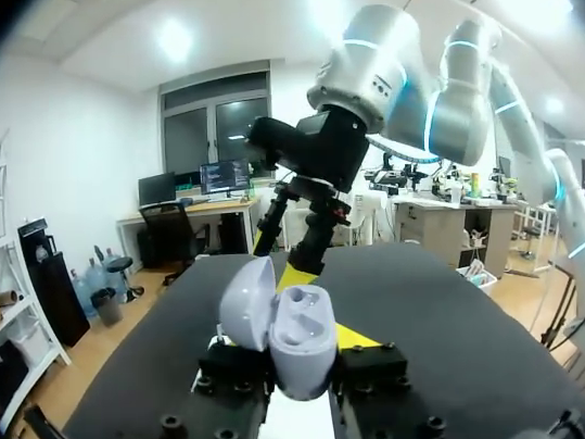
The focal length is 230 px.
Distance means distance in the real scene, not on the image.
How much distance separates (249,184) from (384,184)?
1.41 meters

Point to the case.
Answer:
[300, 341]

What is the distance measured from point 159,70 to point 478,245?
376.4 cm

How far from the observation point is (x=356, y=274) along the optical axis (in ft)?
1.57

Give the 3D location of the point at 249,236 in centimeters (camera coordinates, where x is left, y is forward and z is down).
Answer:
(40.8, 211.8, 15.5)

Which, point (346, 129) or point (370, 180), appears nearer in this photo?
point (346, 129)

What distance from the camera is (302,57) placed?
7.804 feet

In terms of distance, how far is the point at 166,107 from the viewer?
2.75m

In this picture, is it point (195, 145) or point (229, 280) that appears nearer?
point (229, 280)

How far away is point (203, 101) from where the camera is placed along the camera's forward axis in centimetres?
274.0

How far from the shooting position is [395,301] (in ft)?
1.16

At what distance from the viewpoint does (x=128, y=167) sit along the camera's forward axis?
230.5cm

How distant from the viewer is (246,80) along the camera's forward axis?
266.3 centimetres

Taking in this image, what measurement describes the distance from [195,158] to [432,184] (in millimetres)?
2975

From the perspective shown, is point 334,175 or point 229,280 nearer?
point 334,175

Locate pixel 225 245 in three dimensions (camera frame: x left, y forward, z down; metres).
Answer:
(0.692, 2.268, 0.254)

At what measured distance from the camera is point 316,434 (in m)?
0.14

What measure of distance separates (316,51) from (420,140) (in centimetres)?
278.7
